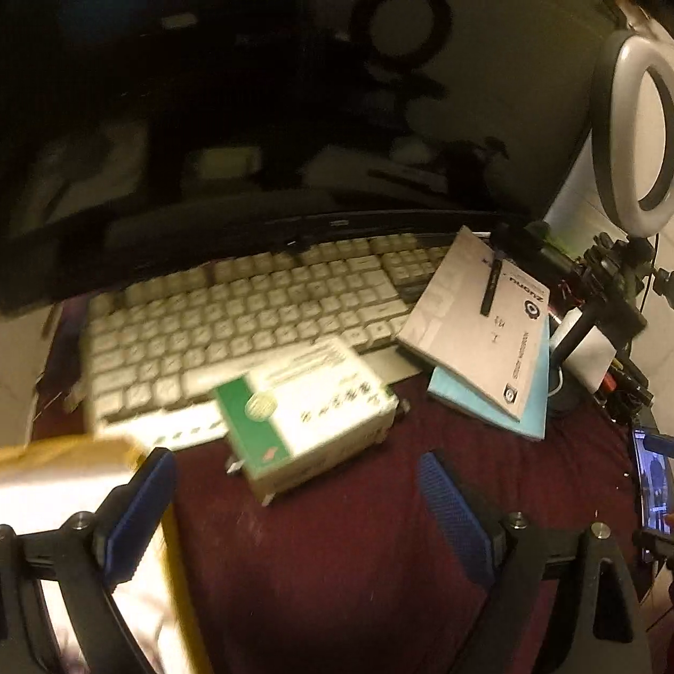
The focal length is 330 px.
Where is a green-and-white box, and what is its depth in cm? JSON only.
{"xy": [310, 408], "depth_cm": 19.4}
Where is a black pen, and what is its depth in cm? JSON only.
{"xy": [497, 256], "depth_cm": 31.7}
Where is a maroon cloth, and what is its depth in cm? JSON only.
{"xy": [340, 588], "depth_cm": 17.4}
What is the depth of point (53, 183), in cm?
15.9
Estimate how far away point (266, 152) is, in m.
0.213
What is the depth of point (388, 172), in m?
0.260
